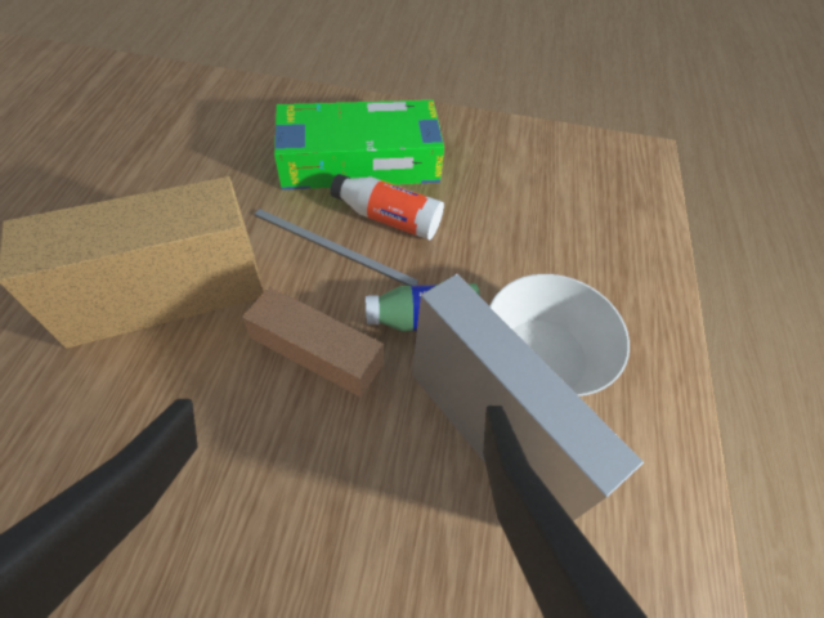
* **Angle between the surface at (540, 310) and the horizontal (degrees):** 63
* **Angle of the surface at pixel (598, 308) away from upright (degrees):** 24
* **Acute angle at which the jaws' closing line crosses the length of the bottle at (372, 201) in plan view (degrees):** 23
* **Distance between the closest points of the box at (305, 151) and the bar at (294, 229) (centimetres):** 4.4
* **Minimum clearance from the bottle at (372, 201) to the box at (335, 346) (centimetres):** 15.4
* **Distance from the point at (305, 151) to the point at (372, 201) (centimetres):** 10.4
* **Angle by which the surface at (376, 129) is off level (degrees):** 0
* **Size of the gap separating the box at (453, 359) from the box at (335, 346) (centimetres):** 3.2
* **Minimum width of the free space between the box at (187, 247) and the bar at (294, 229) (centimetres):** 4.5
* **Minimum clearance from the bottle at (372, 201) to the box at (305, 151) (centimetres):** 0.8
